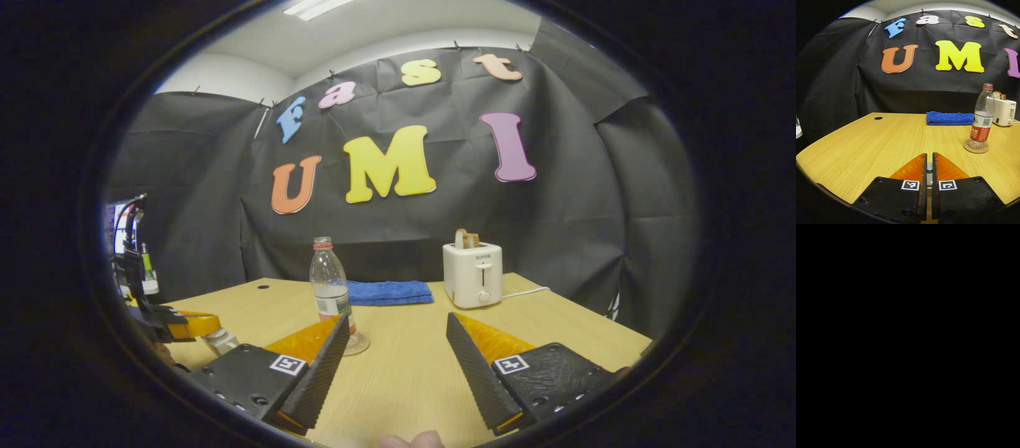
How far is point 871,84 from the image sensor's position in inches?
30.63

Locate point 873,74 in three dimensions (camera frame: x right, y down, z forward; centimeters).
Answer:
(-30.9, -35.3, 75.1)

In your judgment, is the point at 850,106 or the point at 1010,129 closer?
the point at 1010,129

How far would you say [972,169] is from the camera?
155 millimetres

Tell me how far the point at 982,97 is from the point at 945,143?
0.20 m

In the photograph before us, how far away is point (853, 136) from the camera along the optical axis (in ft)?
1.20

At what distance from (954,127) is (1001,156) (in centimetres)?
27.8

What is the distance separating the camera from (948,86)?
1.937ft

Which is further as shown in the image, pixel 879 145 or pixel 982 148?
pixel 879 145

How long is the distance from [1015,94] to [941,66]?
2.058 ft

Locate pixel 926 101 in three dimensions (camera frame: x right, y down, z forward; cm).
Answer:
(12.2, -8.1, 66.4)

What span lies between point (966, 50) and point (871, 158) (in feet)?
2.78

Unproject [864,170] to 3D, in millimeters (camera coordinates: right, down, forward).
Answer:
(-118, 154, 187)

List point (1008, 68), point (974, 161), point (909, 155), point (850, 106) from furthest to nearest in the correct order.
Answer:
1. point (850, 106)
2. point (1008, 68)
3. point (909, 155)
4. point (974, 161)

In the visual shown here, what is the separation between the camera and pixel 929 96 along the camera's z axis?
0.65 metres

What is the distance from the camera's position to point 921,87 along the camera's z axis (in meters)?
0.65

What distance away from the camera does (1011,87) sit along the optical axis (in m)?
0.40

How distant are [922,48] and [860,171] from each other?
847 millimetres

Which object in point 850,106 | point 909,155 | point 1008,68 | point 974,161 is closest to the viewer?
point 974,161

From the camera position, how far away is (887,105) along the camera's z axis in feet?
2.54

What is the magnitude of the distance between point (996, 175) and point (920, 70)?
0.73m

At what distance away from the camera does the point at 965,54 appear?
0.50 meters

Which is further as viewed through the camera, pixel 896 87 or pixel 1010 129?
pixel 896 87
